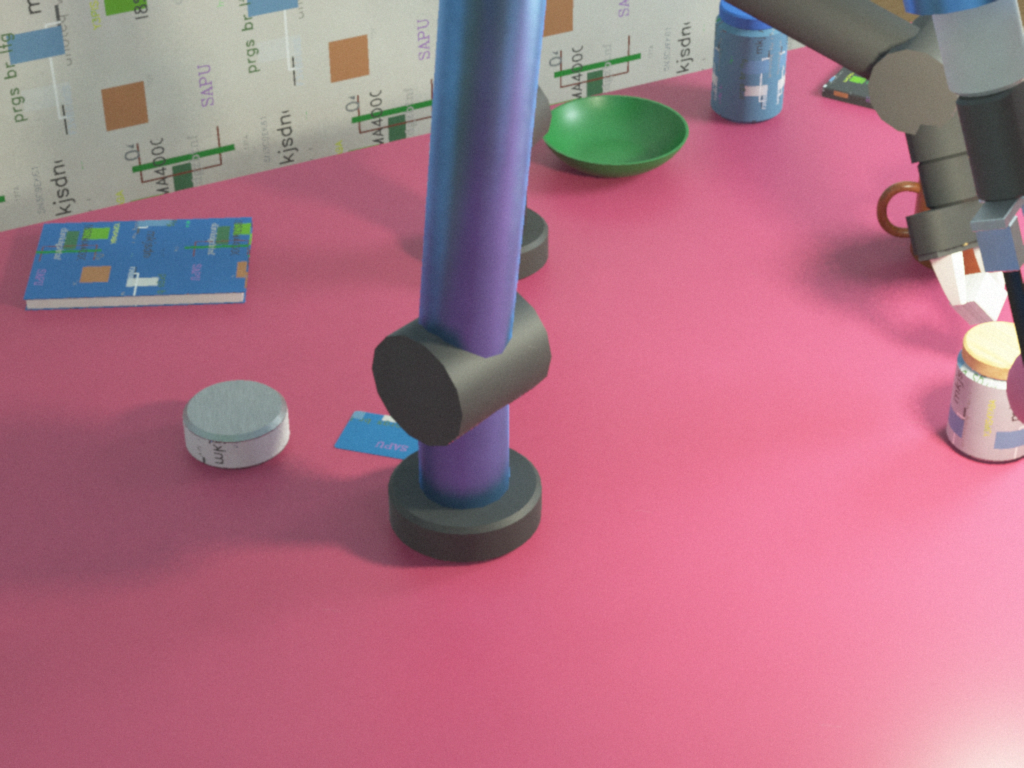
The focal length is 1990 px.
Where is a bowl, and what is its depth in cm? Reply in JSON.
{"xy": [615, 135], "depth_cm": 206.8}
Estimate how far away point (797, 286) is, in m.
1.84
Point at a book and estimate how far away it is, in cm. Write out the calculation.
Pixel: (140, 264)
Edges: (32, 267), (249, 259)
Size in the image = sqrt((249 - 32)^2 + (267 - 259)^2) = 217 px
Actual size ≈ 20.1 cm
Distance from the camera = focal length * actual size / size in the image = 1990 * 20.1 / 217 = 184.3 cm
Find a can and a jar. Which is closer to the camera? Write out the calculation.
Can: pixel (236, 424), depth ≈ 160.4 cm
Jar: pixel (747, 67), depth ≈ 205.6 cm
Depths: 160.4 < 205.6
Closer: can
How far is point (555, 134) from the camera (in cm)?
204.0
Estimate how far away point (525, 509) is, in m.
1.51
